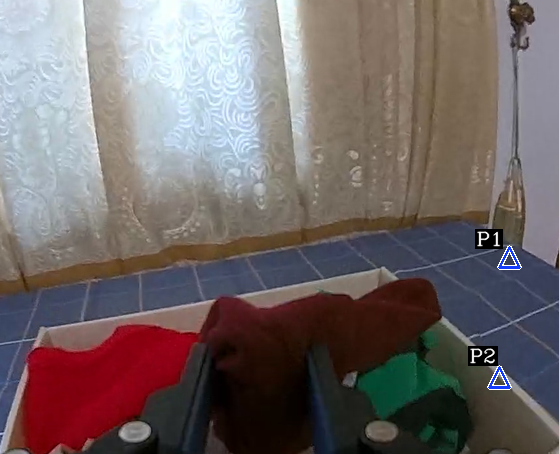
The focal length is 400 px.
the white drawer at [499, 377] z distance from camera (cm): 24.7
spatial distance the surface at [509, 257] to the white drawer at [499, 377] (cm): 43.7
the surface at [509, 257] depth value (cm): 61.0
